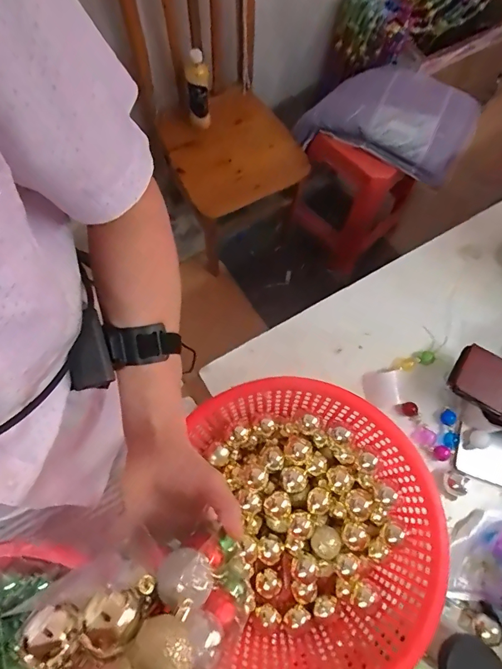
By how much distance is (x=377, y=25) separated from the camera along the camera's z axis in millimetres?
1220

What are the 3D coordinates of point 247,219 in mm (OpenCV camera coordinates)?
(-13, -430, 1538)

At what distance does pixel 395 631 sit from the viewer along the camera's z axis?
49.2 centimetres

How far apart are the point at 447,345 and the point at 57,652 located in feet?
2.21

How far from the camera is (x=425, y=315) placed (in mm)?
733

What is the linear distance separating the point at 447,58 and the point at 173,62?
0.89 m

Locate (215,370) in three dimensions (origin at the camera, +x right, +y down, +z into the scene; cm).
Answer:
(-5.9, 6.0, 68.5)

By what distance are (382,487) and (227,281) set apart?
1079 millimetres

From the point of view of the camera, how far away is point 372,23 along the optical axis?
1236mm

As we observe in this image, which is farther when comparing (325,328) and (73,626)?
(325,328)

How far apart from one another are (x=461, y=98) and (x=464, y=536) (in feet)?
3.88

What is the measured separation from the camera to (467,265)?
0.78m

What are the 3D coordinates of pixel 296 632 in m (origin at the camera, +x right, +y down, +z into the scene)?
(0.060, 0.395, 0.548)

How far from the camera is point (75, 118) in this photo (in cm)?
25.8

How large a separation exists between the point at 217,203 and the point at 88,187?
95.2 centimetres

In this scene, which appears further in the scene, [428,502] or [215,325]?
[215,325]

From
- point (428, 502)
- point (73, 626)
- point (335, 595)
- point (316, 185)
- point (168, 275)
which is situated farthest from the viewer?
point (316, 185)

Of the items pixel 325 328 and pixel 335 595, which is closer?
pixel 335 595

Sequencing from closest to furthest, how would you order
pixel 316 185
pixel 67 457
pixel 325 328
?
pixel 67 457 → pixel 325 328 → pixel 316 185

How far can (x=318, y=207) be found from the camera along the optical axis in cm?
167.9

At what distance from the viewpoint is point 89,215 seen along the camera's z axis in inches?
12.75

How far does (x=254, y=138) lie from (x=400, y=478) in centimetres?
100.7

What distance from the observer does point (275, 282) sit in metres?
1.64
